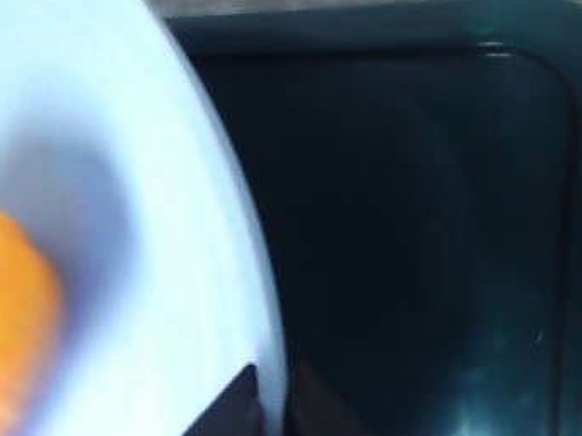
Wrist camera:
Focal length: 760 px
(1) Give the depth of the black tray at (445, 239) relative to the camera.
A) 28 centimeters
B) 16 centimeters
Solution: B
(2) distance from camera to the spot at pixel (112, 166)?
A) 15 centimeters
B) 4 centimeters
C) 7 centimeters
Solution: A
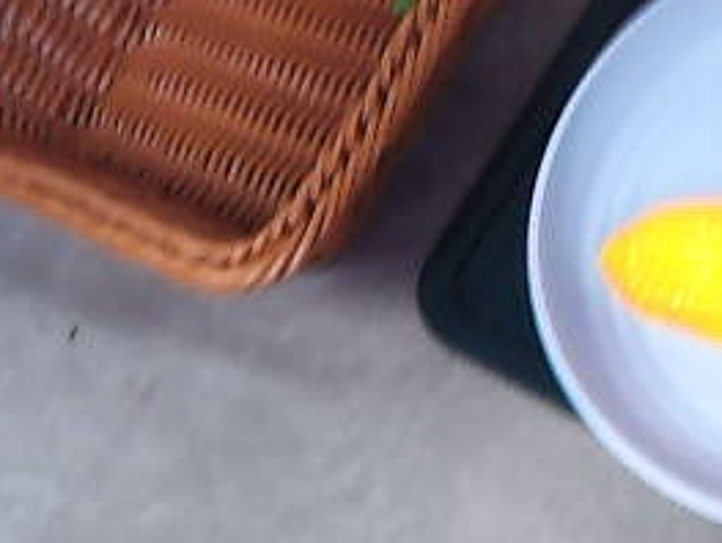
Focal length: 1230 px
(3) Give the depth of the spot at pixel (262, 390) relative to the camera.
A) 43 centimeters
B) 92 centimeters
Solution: A
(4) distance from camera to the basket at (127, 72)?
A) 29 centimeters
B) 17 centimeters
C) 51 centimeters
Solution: C
